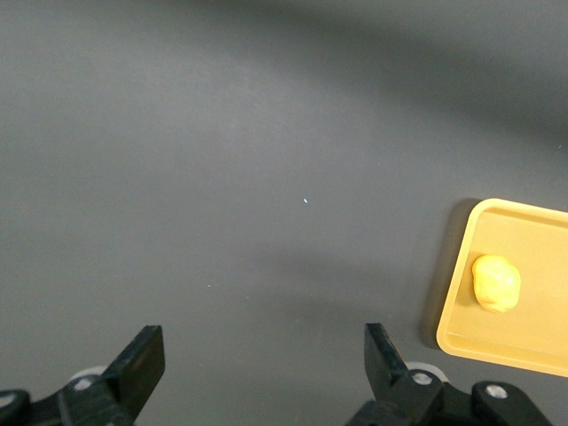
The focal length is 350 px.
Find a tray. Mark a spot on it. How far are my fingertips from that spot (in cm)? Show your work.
Where the fingertips would meet: pixel (265, 346), depth ≈ 16.4 cm
Tray: pixel (457, 310), depth ≈ 57.6 cm
Ahead = object depth − fingertip depth = 57.6 − 16.4 = 41.2 cm
Right of the fingertips ≈ 29.8 cm
Down from the fingertips ≈ 9.5 cm
Distance = √(ahead² + right² + down²) = √(41.2² + 29.8² + 9.5²) = 51.7 cm
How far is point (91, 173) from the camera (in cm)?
55.1
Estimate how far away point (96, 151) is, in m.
0.546
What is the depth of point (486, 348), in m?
0.575
